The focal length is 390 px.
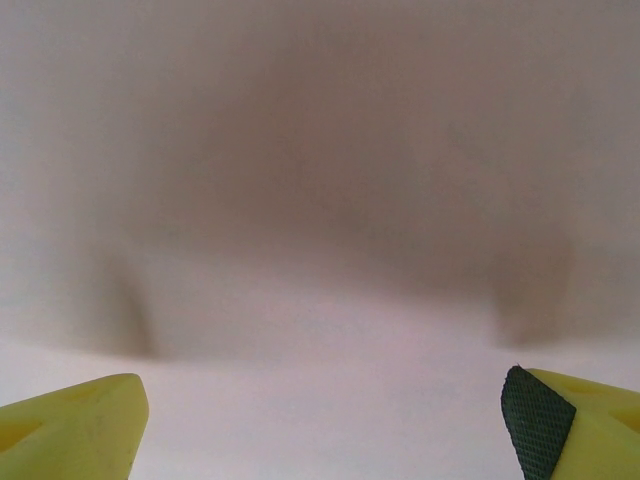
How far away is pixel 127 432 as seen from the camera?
0.085 meters

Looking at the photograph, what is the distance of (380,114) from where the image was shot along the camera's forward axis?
0.270 feet

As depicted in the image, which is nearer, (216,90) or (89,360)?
(216,90)

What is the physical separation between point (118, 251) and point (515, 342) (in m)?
0.104

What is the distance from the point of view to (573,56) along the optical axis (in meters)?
0.079

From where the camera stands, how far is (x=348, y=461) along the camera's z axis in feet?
0.393

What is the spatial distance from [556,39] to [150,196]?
0.301 ft

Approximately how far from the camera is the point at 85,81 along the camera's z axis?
7.9cm

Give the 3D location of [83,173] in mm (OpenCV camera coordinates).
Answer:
(-53, -15, 86)

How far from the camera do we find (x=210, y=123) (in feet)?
0.270

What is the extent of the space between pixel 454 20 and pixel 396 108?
0.064 ft

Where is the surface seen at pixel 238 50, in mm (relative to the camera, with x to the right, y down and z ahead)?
(-17, -38, 77)

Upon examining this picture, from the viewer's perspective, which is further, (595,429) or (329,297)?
(329,297)

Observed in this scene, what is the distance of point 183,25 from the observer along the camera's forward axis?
0.075m

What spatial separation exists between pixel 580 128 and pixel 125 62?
0.097 meters

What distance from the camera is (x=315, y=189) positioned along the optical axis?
8.8 cm
